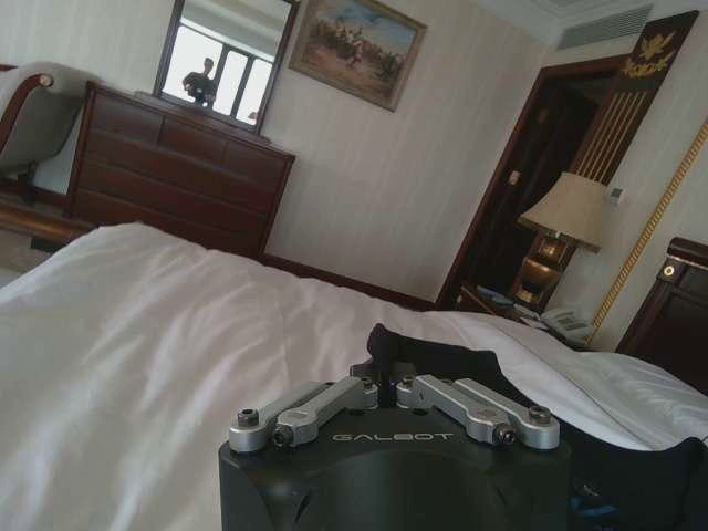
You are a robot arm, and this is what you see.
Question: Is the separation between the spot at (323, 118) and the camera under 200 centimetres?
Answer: No.

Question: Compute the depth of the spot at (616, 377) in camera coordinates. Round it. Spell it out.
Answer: One hundred fifty-three centimetres.

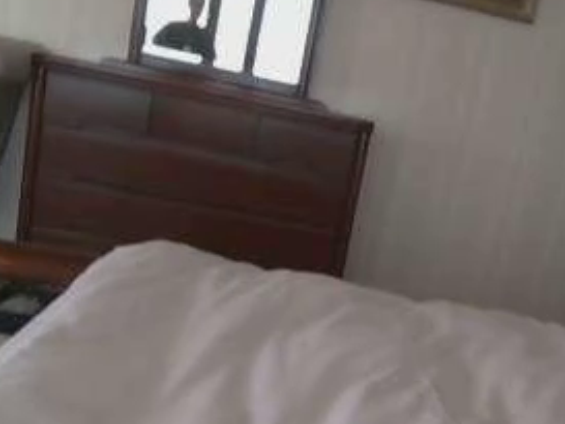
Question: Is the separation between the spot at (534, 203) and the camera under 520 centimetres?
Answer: Yes.

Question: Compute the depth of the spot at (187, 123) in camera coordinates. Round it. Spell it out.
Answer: Two hundred ninety centimetres.

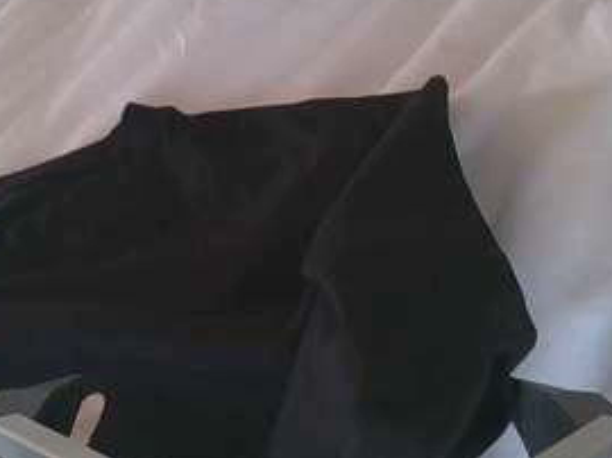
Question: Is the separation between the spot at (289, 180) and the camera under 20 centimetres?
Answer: No.

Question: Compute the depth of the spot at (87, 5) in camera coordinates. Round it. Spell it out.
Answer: Sixty-two centimetres.

